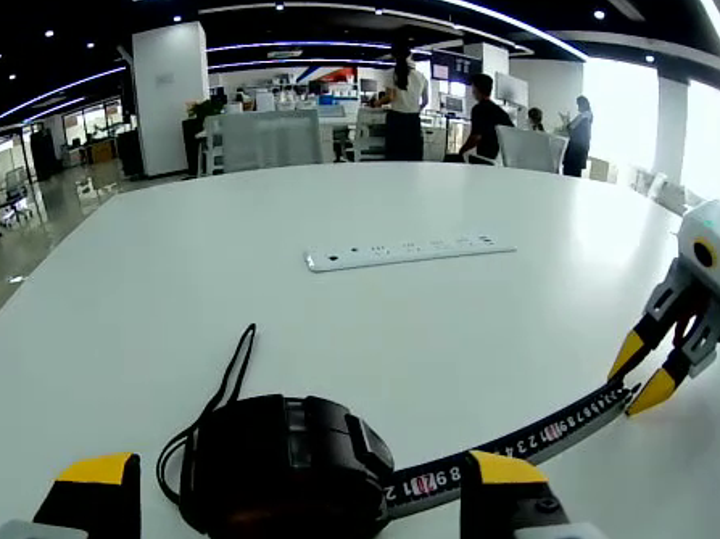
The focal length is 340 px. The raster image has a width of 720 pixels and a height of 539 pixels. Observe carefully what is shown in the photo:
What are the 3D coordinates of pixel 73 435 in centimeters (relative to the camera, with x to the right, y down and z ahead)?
(-19.8, 11.3, 15.2)

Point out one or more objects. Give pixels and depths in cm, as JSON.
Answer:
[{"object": "case", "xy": [285, 475], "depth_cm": 9.0}]

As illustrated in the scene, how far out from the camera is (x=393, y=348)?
0.868ft

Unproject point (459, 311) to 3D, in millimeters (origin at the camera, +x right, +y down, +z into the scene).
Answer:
(96, 38, 315)

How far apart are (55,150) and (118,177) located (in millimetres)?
1927

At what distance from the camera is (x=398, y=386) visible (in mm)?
229

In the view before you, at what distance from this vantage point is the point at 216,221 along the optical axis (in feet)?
1.68

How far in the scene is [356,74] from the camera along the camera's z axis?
5620mm

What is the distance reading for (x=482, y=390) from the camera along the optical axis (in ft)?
0.74

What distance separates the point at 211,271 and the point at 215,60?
657.7cm

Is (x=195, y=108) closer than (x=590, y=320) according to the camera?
No

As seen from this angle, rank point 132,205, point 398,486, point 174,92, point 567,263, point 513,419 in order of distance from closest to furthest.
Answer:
point 398,486, point 513,419, point 567,263, point 132,205, point 174,92

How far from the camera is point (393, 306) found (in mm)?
318

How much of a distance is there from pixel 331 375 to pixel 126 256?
36.4 cm

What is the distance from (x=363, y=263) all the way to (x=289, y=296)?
0.336ft

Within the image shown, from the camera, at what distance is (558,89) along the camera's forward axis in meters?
4.69

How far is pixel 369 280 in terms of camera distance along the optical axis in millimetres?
358

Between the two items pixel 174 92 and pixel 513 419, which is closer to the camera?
pixel 513 419
